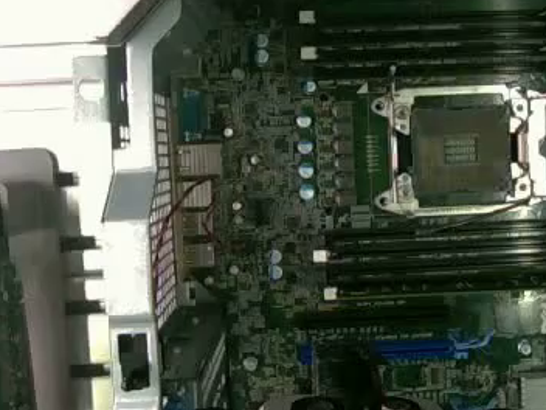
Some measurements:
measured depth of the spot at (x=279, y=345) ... 36.7 centimetres
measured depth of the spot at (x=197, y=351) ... 28.9 centimetres
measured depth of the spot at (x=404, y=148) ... 35.2 centimetres
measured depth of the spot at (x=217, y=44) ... 35.3 centimetres
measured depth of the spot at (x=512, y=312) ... 35.8 centimetres
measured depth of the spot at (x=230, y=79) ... 35.5 centimetres
